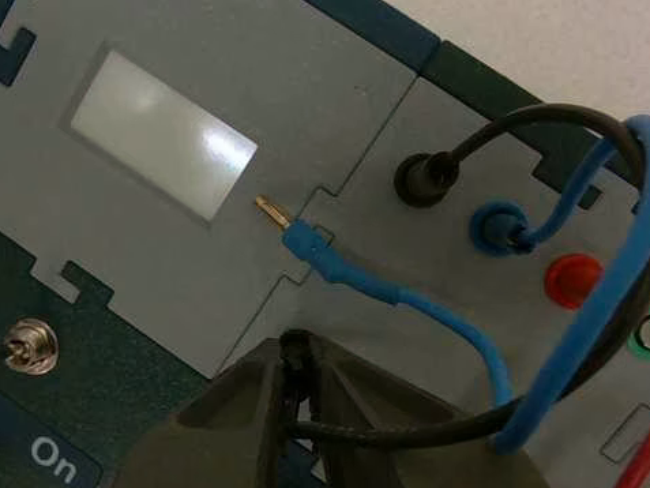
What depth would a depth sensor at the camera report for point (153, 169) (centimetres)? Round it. 16 centimetres
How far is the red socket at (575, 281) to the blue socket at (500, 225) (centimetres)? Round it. 2 centimetres
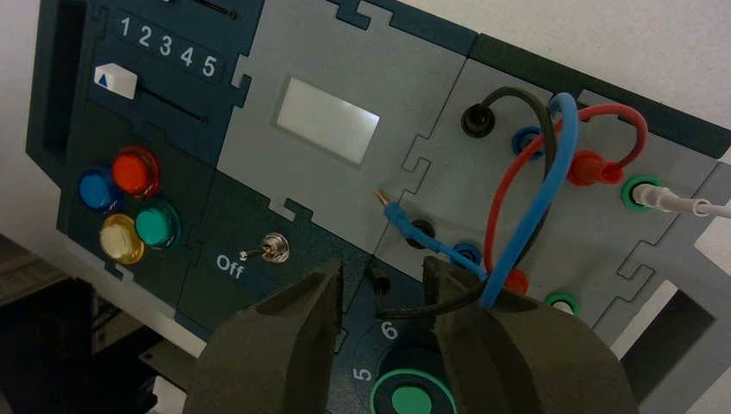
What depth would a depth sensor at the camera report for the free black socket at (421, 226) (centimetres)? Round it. 17 centimetres
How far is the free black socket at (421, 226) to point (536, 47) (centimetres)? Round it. 9 centimetres
